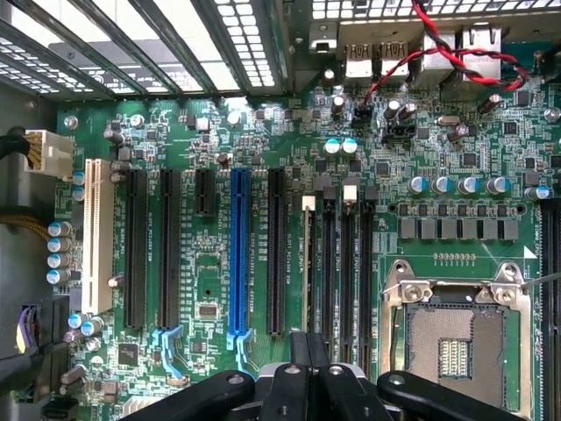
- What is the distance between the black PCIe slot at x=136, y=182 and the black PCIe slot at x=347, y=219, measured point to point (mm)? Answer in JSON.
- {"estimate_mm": 118}
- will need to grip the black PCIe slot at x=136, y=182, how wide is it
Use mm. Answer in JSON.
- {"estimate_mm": 11}
